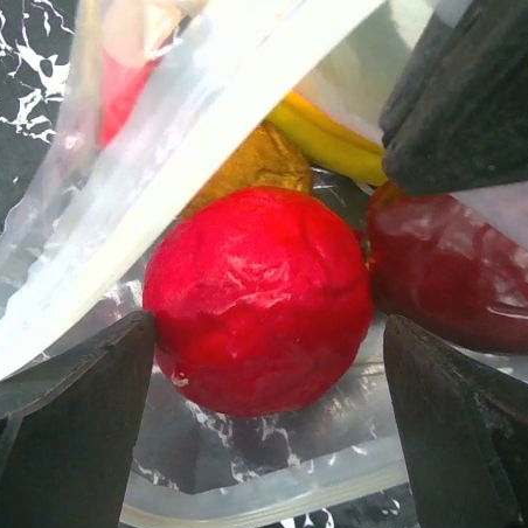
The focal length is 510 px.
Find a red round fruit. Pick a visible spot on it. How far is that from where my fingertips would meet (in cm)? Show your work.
Where the fingertips would meet: at (266, 326), depth ≈ 14.9 cm
Red round fruit: at (257, 301), depth ≈ 13.9 cm
Ahead = object depth - fingertip depth = 13.9 - 14.9 = -1.0 cm
Right of the fingertips ≈ -0.2 cm
Down from the fingertips ≈ -0.8 cm
Straight-line distance = sqrt(ahead^2 + right^2 + down^2) = sqrt((-1.0)^2 + (-0.2)^2 + (-0.8)^2) = 1.3 cm
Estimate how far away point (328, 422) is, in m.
0.24
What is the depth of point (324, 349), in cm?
14.8
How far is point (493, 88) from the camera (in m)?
0.06
